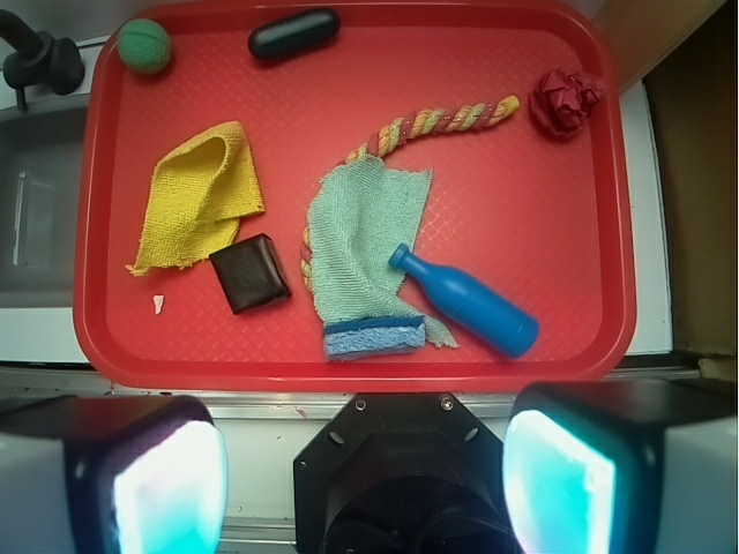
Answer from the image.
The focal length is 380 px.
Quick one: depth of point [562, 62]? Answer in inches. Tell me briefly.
Point [562, 62] lies at roughly 12.4in from the camera.

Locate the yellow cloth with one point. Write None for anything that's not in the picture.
[195, 195]

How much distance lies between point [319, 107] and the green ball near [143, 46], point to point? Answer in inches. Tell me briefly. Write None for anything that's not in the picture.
The distance of point [319, 107] from the green ball near [143, 46] is about 6.1in.

